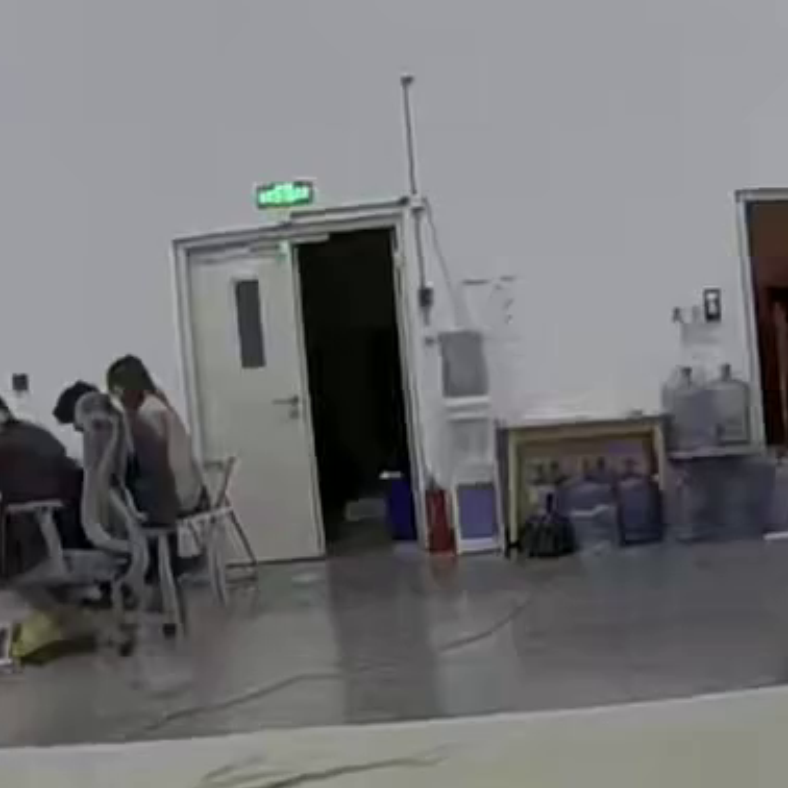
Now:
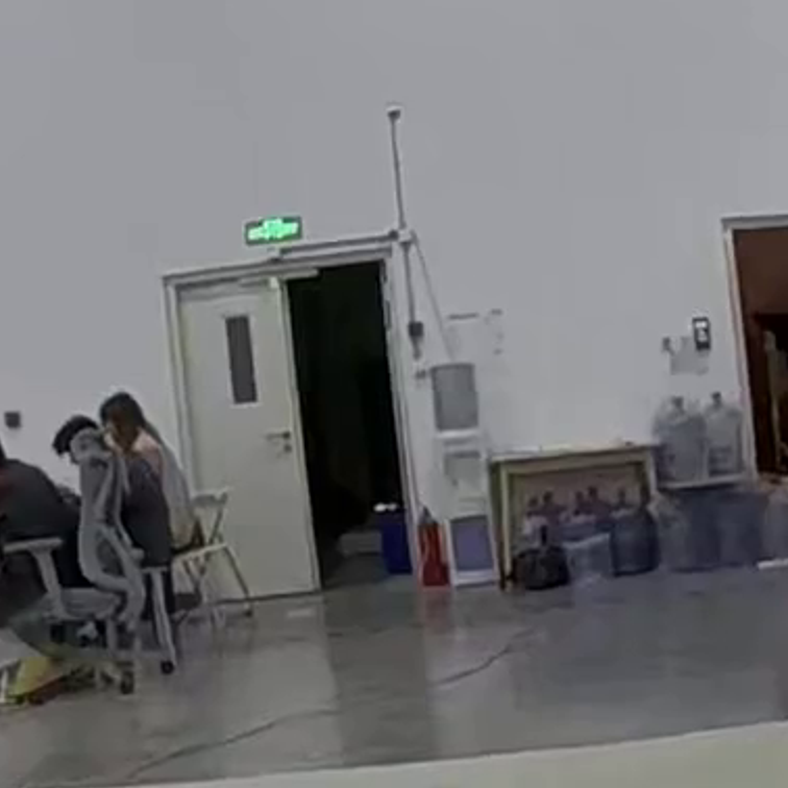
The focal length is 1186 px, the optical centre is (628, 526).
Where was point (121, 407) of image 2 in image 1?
[128, 370]
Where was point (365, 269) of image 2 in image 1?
[376, 235]
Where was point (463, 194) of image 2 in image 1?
[476, 161]
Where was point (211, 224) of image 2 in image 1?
[222, 188]
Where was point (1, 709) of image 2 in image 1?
[3, 669]
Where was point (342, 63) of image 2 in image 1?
[356, 28]
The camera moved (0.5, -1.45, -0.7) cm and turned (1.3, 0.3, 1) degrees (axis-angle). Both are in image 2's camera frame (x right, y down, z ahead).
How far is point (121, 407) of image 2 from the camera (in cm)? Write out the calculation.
Same point in image 1: (128, 370)
Lens distortion: too large to triangulate
Depth ≈ 551.8 cm
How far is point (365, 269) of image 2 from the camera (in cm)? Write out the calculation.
Same point in image 1: (376, 235)
Lens distortion: too large to triangulate
Depth ≈ 717.5 cm
